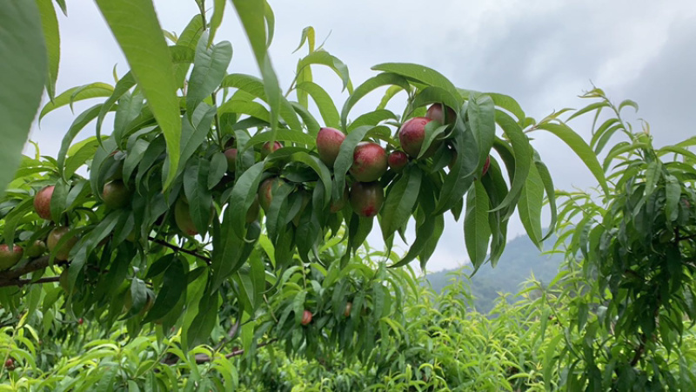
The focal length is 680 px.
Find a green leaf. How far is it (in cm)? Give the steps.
Position in the image: (518, 158)
Edge pixels: (511, 117), (514, 203)
Size in pixels = sqrt((514 - 511)**2 + (203 - 117)**2) = 86 px
True size ~ 11.0 cm
Depth = focal length * true size / size in pixels = 680 * 11.0 / 86 = 87.0 cm
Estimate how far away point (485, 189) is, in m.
0.956
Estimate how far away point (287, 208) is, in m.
0.959
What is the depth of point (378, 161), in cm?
94.2
